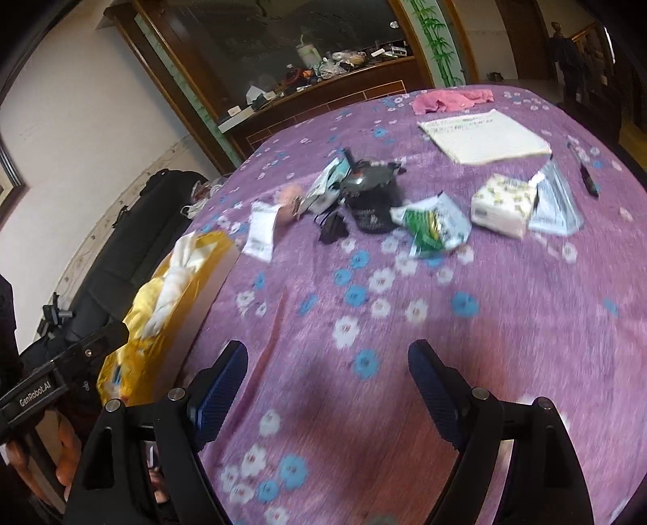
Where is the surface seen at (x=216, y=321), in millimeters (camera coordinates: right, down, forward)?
(-141, 56, 289)

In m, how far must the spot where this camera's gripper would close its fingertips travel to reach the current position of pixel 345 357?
0.071

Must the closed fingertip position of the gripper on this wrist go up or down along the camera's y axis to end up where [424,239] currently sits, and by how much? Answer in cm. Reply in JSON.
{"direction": "up", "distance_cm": 7.1}

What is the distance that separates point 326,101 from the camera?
103.3 cm

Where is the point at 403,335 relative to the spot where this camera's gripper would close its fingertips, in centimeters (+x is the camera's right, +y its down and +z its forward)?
(5.7, 1.0, 5.5)

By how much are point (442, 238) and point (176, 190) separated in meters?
1.519

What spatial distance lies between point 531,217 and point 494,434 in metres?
0.227

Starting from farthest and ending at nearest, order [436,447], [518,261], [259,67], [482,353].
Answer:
[259,67] → [518,261] → [482,353] → [436,447]

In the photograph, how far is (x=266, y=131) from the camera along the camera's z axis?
49.28 inches

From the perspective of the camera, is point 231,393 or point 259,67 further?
point 259,67

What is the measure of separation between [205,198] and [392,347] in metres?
1.289

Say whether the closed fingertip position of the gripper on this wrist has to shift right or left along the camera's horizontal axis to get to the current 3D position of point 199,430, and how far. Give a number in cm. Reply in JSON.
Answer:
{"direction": "left", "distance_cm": 4.2}

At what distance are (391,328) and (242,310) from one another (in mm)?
174

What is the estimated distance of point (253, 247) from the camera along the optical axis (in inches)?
13.45

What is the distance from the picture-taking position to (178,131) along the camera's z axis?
4.601 feet

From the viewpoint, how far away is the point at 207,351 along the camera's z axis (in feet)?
0.858

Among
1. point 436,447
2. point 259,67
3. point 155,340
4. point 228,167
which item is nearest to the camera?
point 436,447

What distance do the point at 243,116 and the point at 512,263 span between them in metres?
1.505

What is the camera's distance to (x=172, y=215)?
1189mm

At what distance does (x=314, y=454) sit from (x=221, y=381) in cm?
11.6

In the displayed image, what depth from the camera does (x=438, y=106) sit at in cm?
41.1

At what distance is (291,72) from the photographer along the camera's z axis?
100.0 cm

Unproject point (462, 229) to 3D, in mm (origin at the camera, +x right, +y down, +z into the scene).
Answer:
(122, -42, 201)

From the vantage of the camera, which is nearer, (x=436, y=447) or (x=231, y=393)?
(x=231, y=393)

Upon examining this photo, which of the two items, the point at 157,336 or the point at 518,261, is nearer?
the point at 518,261

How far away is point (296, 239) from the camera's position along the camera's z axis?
0.321 metres

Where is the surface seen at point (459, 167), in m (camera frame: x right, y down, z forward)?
(0.173, -0.144, 0.273)
